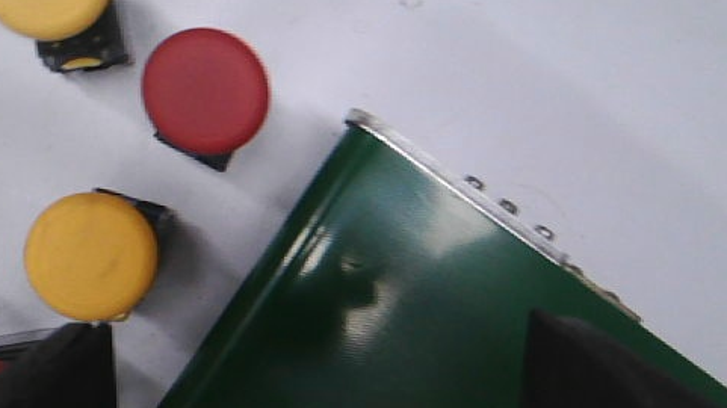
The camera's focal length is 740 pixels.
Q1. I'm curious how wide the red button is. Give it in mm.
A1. Around 39 mm across.

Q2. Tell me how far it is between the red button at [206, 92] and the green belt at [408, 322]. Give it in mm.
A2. That's roughly 94 mm.

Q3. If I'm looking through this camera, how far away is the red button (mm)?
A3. Close to 222 mm.

